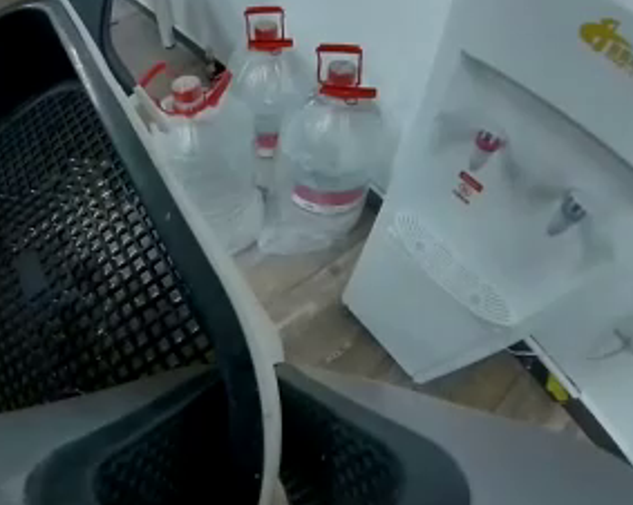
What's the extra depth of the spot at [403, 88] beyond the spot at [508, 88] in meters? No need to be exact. 0.41 m
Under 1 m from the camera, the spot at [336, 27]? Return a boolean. True
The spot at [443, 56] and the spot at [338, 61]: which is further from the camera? The spot at [338, 61]
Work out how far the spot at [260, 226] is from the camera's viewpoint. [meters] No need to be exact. 0.99 m
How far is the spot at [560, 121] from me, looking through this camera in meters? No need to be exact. 0.27 m
